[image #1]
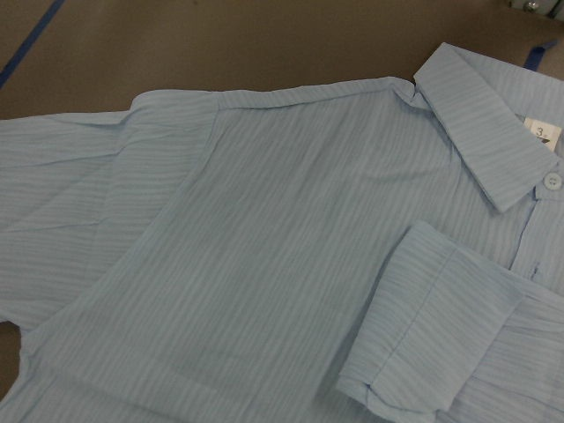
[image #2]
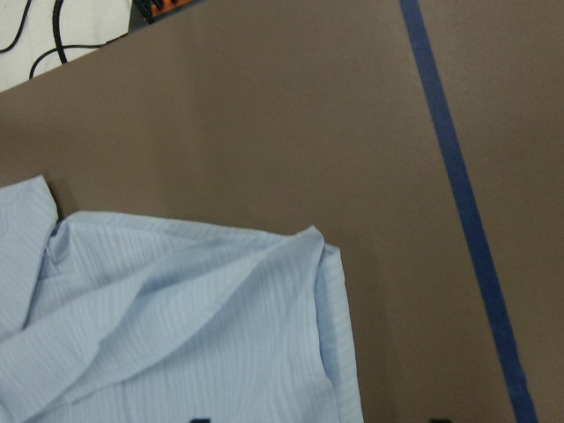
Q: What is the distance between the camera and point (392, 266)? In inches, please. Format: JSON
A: {"value_in": 9.1}
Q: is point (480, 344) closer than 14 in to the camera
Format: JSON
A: {"value": true}
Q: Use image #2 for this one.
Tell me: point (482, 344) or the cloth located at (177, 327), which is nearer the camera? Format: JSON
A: {"value": "point (482, 344)"}
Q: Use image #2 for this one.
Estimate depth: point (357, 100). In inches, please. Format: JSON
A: {"value_in": 9.7}
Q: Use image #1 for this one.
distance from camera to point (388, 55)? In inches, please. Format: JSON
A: {"value_in": 12.8}
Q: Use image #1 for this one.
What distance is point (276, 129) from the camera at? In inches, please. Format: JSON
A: {"value_in": 12.3}
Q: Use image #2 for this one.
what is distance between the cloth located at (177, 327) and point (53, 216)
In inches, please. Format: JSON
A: {"value_in": 4.9}
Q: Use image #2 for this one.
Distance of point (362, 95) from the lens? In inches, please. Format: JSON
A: {"value_in": 9.7}
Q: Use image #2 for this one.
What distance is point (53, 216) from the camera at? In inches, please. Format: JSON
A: {"value_in": 11.6}
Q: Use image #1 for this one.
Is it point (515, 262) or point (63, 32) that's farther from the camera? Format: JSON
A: {"value": "point (63, 32)"}
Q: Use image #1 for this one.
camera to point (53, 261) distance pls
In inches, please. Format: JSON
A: {"value_in": 11.6}
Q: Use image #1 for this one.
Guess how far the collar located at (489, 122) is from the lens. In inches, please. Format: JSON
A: {"value_in": 11.7}
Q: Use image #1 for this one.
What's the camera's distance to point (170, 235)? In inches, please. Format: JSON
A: {"value_in": 11.6}
